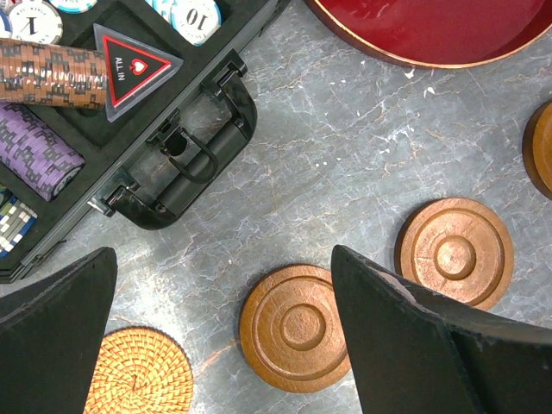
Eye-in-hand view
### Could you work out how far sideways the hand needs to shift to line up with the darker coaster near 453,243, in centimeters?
20.8 centimeters right.

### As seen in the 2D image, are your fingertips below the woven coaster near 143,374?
No.

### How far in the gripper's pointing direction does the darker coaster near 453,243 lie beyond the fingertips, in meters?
About 0.107 meters.

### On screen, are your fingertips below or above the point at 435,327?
Above.

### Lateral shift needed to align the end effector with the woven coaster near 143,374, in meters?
0.067 meters left.

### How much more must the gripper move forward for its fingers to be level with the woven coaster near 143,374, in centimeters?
About 1.0 centimeters.

